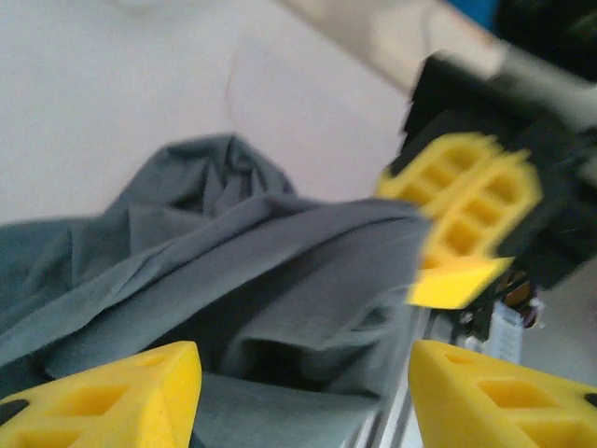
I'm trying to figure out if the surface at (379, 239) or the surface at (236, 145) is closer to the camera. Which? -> surface at (379, 239)
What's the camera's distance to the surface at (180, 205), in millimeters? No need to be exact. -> 318
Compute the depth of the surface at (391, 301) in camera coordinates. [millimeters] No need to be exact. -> 106
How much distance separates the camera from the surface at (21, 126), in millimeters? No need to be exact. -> 323
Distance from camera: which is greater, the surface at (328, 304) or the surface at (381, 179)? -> surface at (381, 179)
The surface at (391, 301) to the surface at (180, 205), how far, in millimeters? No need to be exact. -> 252
